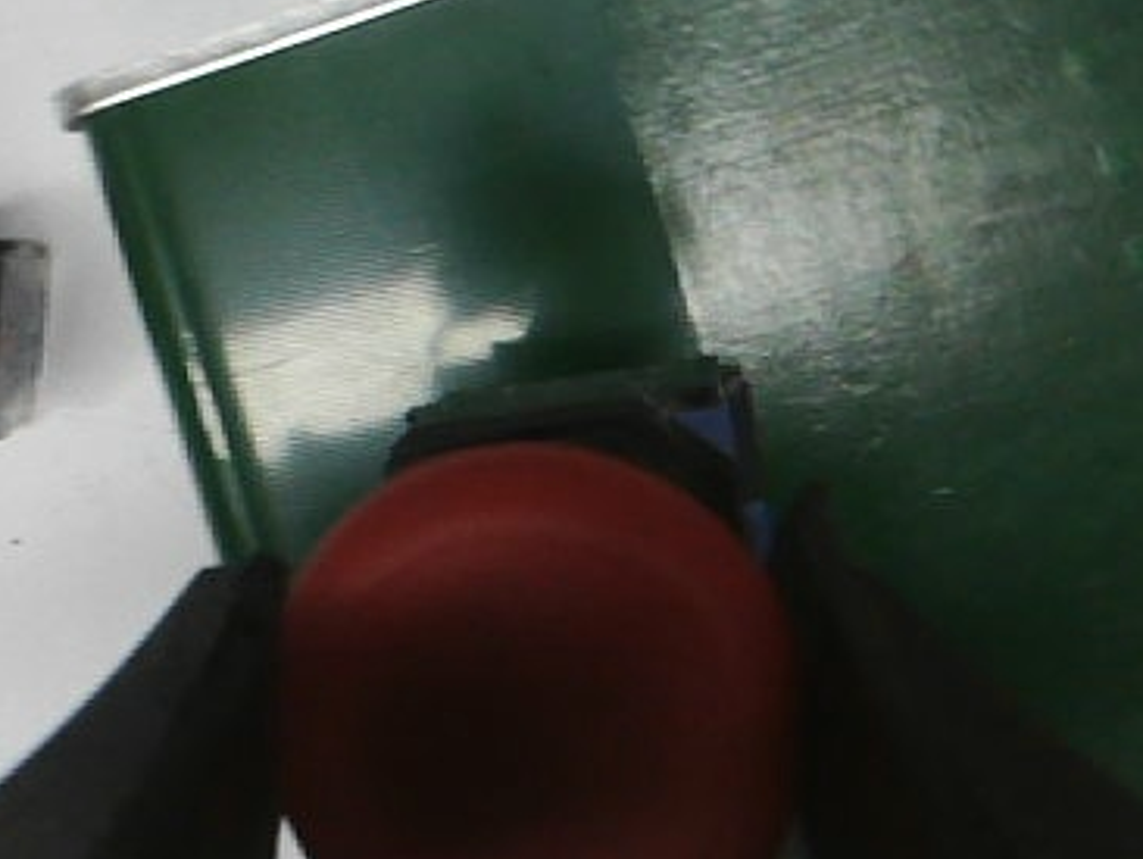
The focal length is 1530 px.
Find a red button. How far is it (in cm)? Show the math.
Position in the image: (541, 670)
Edges: (282, 718), (788, 718)
Size in the image = 788 - 282 = 506 px
Physical size ≈ 3.7 cm
Depth = focal length · physical size / size in the image = 1530 · 3.7 / 506 = 11.2 cm
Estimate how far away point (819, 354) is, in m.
0.224
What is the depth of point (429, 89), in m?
0.225
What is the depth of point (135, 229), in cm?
23.1
